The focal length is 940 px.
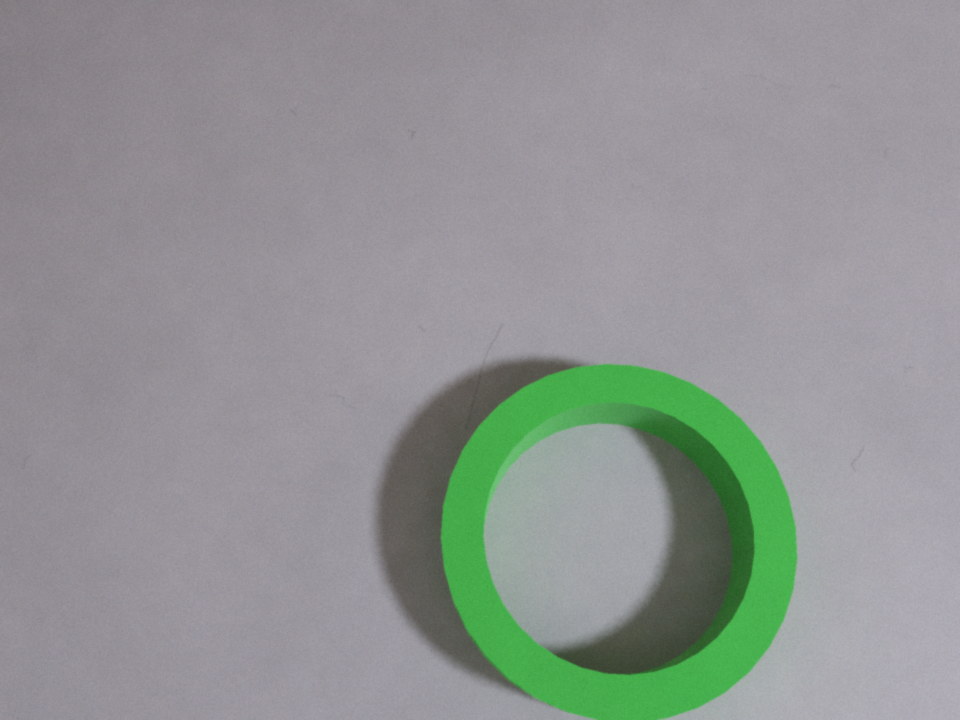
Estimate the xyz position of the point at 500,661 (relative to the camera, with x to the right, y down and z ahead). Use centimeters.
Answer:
(0.6, 8.1, 25.2)

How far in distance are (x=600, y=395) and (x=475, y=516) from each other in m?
0.051

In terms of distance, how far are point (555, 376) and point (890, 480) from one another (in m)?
0.112

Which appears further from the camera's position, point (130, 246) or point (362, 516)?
point (130, 246)

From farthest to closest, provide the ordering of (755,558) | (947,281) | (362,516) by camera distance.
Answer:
(947,281) > (362,516) > (755,558)

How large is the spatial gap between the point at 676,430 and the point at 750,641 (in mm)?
64

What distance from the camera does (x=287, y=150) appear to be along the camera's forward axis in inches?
12.99

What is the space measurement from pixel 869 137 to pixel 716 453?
0.460 ft

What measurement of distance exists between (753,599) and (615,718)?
0.050 m

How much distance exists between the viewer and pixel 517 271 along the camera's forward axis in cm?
31.5

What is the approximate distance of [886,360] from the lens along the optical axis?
0.306 m

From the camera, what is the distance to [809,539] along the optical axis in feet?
0.941

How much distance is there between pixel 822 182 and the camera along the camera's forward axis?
32.7cm

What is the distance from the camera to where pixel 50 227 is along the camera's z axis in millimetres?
320

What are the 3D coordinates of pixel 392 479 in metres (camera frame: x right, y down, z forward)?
(-0.027, 0.037, 0.292)

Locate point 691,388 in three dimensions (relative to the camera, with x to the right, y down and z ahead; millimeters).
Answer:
(62, 8, 277)

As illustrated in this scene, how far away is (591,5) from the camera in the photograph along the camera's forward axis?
13.80 inches

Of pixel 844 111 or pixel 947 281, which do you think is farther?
pixel 844 111

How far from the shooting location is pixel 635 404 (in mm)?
275

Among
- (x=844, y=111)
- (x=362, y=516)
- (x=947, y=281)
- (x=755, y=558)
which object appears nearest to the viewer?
(x=755, y=558)

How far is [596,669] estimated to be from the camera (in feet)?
0.899

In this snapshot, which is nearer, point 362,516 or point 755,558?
point 755,558

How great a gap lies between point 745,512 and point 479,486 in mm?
77
